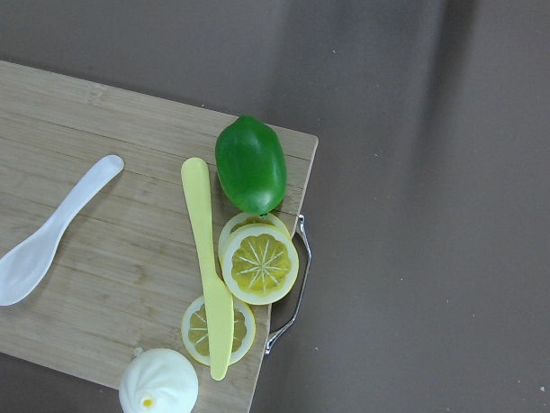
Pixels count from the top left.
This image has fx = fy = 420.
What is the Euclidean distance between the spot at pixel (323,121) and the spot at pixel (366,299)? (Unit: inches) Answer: 5.9 in.
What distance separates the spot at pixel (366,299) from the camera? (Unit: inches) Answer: 13.3 in.
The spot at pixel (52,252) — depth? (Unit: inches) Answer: 13.2 in.
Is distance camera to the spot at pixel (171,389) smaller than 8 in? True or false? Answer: False.
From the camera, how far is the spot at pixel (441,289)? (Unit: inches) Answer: 13.1 in.
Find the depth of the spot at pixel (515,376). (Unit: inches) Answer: 12.8 in.
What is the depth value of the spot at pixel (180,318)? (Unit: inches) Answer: 13.2 in.
